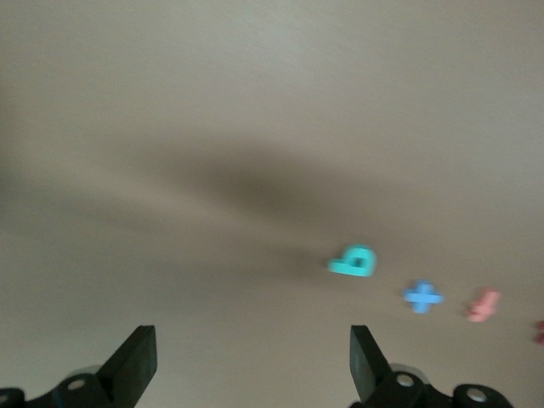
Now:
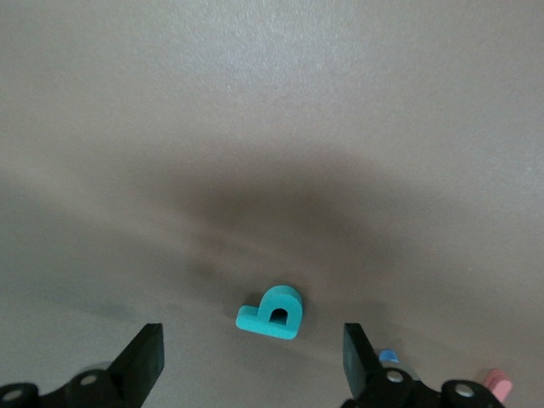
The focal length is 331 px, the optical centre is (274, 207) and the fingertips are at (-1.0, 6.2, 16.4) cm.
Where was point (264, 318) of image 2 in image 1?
[348, 264]
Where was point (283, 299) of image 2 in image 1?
[360, 252]
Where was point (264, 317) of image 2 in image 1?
[347, 264]
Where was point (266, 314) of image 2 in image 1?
[349, 262]
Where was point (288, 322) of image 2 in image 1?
[365, 266]
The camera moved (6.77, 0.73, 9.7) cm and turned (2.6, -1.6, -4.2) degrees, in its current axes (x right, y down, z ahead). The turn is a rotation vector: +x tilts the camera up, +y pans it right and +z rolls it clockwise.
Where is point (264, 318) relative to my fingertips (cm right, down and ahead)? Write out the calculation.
Match in image 1: (348, 264)
Lens distortion: small
Corrected for the turn = (348, 264) rotated by (-2.6, 1.6, 4.2) degrees = (353, 286)
Shift in x = 353 - 264 = 89 px
Pixels from centre = 353 - 274 = 79 px
Depth = (focal length * move right - pixels from centre * move ahead) / shift = (331 * 6.77 - 79 * 9.7) / 89 = (2240.87 - 766.3) / 89 = 1474.57 / 89 = 16.6 cm
Right of the camera = (x - centre x) * depth / focal length = (264 - 274) * 16.6 / 331 = -0.5 cm
Down from the camera = (y - centre y) * depth / focal length = (318 - 207) * 16.6 / 331 = 5.6 cm
From the fingertips = (right, down, depth) - fingertips = (-0.5, 5.6, 16.6) - (-1.0, 6.2, 16.4) = (0.5, -0.6, 0.2) cm
Between the fingers? yes
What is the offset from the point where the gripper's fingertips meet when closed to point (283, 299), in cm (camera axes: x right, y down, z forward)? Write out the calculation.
Match in image 1: (360, 252)
Lens distortion: small
Corrected for the turn = (360, 252) rotated by (-2.6, 1.6, 4.2) degrees = (366, 274)
Shift in x = 366 - 283 = 83 px
Pixels from centre = 366 - 274 = 92 px
Depth = (focal length * move right - pixels from centre * move ahead) / shift = (331 * 6.77 - 92 * 9.7) / 83 = (2240.87 - 892.4) / 83 = 1348.47 / 83 = 16.2 cm
Right of the camera = (x - centre x) * depth / focal length = (283 - 274) * 16.2 / 331 = 0.4 cm
Down from the camera = (y - centre y) * depth / focal length = (299 - 207) * 16.2 / 331 = 4.5 cm
From the fingertips = (right, down, depth) - fingertips = (0.4, 4.5, 16.2) - (-1.0, 6.2, 16.4) = (1.4, -1.7, -0.2) cm
Between the fingers? maybe
